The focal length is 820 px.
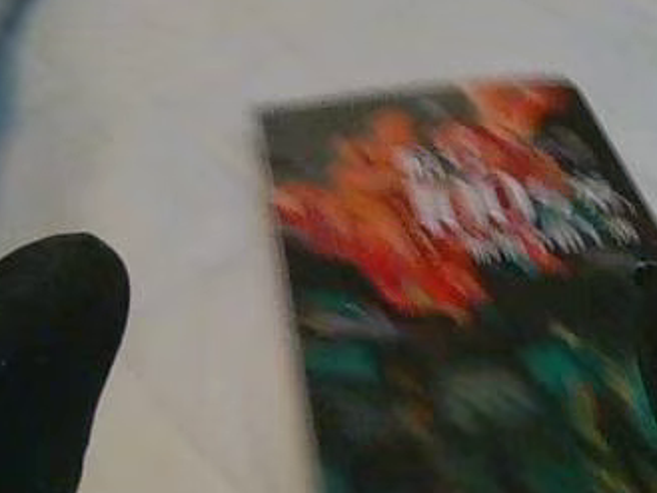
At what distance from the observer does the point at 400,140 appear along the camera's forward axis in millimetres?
317

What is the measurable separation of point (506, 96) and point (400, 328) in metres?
0.137

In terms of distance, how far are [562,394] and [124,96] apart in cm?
19.6

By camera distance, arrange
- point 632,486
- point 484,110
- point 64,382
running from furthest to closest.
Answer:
point 484,110 > point 632,486 > point 64,382

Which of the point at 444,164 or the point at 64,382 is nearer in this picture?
the point at 64,382

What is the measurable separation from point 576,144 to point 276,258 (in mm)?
140

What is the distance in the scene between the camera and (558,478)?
22.7 cm

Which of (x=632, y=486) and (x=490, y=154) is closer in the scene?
(x=632, y=486)

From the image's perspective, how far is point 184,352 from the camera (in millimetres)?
237

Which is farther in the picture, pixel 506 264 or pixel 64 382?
pixel 506 264

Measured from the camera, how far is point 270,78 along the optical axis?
33.8 cm

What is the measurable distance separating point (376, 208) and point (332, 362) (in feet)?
0.225

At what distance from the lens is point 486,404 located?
240 millimetres

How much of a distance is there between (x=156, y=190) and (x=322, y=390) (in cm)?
9.6

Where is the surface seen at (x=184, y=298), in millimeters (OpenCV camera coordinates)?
(-44, 16, 251)

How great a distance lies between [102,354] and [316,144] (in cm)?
22.2

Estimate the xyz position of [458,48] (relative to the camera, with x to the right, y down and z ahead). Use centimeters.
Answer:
(6.0, -9.2, 37.6)

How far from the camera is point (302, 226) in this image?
0.278 meters

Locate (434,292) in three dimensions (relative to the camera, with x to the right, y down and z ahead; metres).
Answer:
(0.034, 0.015, 0.265)

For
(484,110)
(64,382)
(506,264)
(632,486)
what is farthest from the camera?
(484,110)

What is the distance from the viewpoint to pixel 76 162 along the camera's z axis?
28.6cm

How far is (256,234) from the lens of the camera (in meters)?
0.273

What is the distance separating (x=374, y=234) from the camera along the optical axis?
0.280 meters
